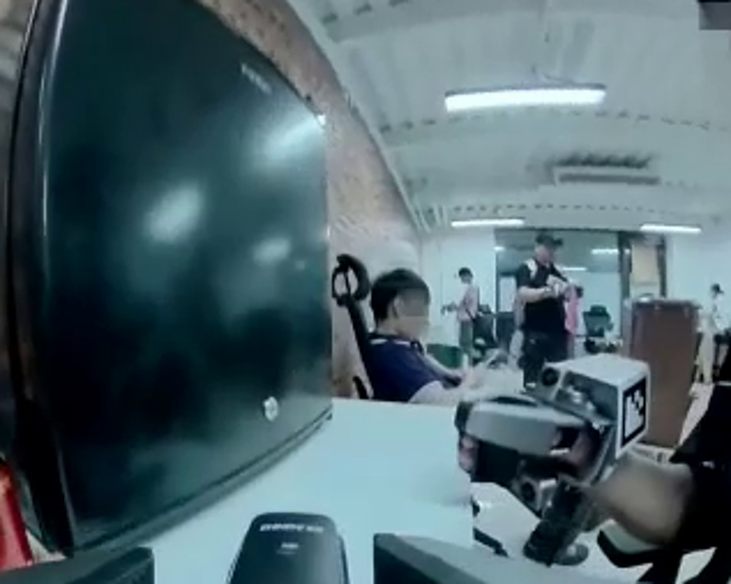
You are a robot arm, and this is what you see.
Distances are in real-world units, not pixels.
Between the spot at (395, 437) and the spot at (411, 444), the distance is 29 mm.
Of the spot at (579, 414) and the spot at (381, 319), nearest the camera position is the spot at (579, 414).
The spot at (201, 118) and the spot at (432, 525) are 391 mm apart.
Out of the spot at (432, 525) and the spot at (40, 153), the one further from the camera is the spot at (432, 525).
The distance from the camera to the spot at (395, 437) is 467 mm.
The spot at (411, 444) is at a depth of 446 mm.
